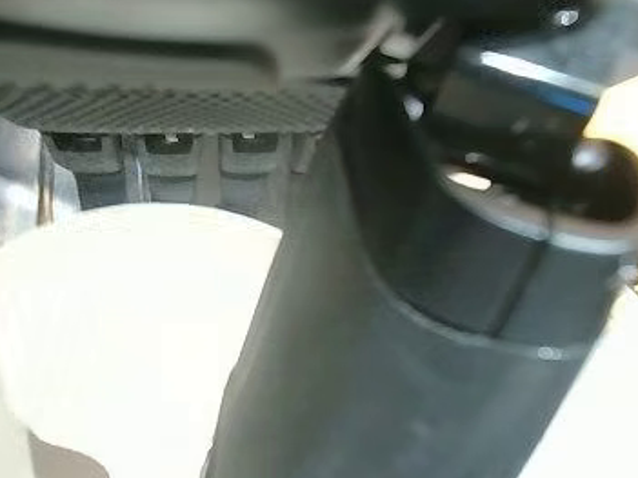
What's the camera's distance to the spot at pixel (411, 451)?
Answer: Somewhere near 5.9 centimeters.
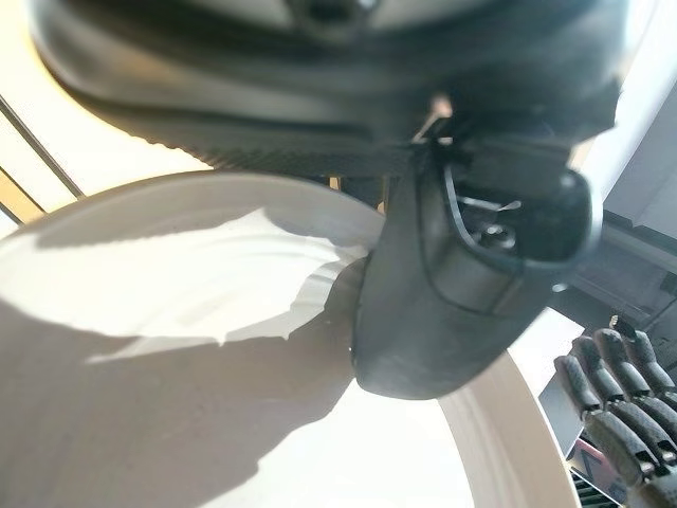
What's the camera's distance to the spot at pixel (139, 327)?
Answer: Somewhere near 8.3 centimeters.
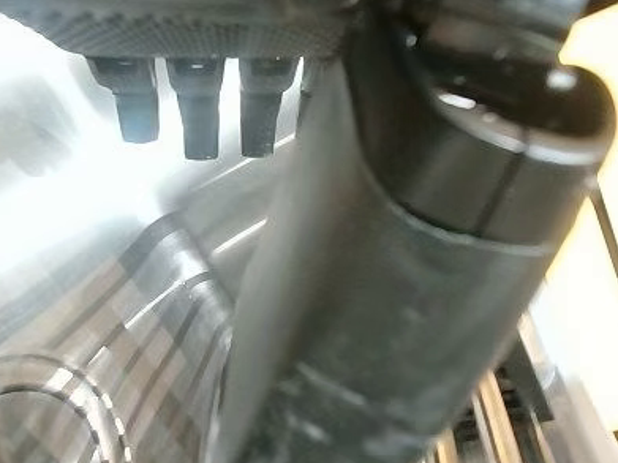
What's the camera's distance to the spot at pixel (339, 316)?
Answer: Somewhere near 5.7 centimeters.
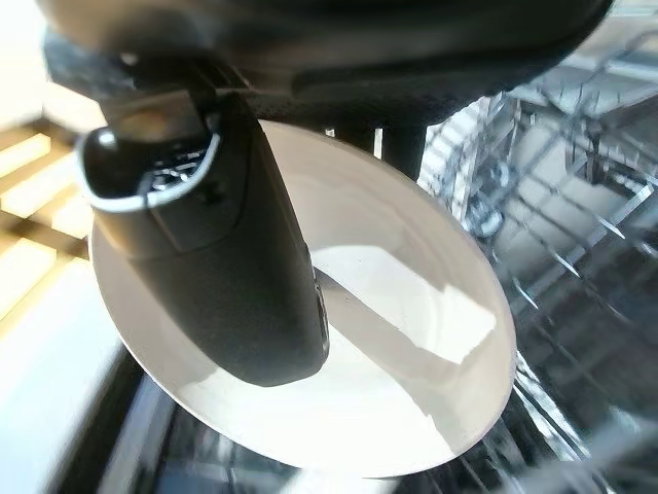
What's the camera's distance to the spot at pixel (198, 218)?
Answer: Somewhere near 5.1 centimeters.
